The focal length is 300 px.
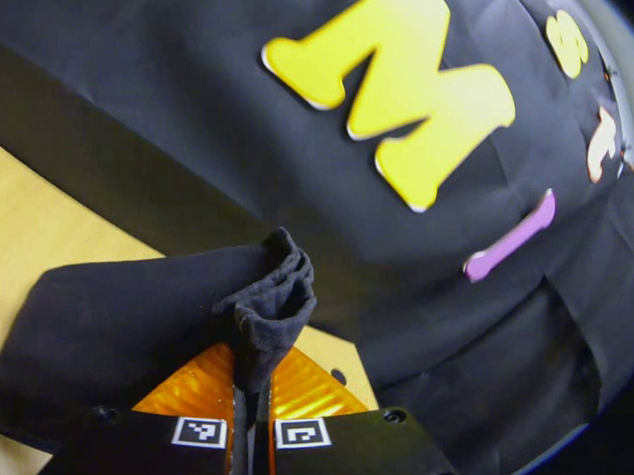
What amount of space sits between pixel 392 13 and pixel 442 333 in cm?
86.4

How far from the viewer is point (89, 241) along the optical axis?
326 mm

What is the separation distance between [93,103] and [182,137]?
12.8cm

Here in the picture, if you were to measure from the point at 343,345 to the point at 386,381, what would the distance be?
0.394 metres

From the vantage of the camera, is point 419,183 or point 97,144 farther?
point 419,183

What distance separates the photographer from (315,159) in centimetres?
37.1

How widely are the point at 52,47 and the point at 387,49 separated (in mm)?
433

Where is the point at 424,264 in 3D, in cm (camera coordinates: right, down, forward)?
(21.1, 6.0, 55.5)

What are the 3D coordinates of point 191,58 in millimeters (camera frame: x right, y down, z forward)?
(-133, -233, 259)

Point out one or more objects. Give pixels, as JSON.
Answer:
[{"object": "jeans", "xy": [267, 311]}]

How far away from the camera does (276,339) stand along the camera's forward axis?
0.105 metres

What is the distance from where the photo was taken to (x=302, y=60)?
296 mm

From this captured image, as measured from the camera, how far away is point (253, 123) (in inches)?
12.78

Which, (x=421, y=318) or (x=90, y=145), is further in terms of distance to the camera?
(x=421, y=318)

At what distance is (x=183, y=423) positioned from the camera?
61mm

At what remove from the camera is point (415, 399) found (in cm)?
86.7

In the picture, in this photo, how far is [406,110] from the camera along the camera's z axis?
36.5 cm

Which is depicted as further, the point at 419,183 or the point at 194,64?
the point at 419,183
